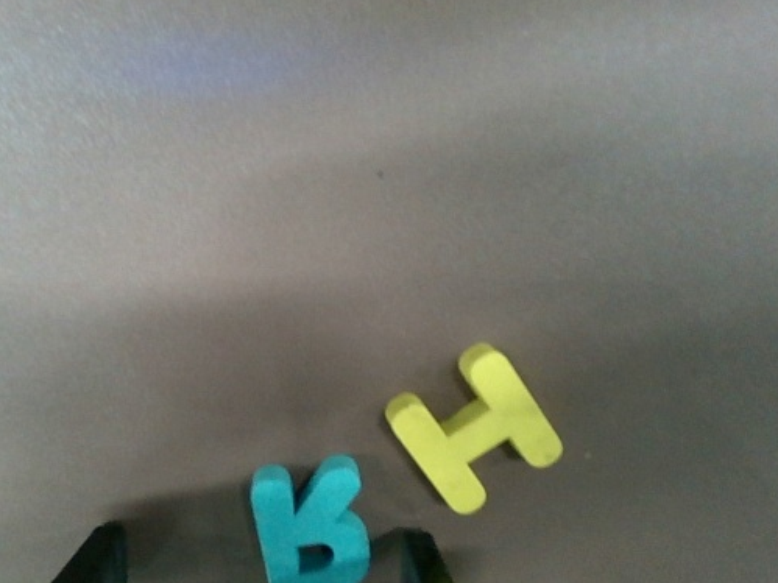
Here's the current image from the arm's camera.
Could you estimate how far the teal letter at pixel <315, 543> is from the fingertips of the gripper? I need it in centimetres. 3.1 cm
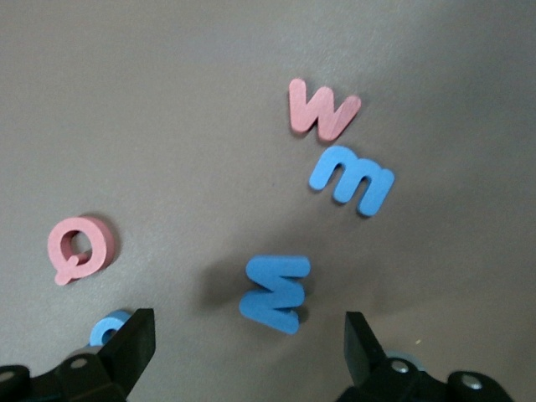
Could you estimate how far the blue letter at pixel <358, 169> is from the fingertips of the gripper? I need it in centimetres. 9.5 cm
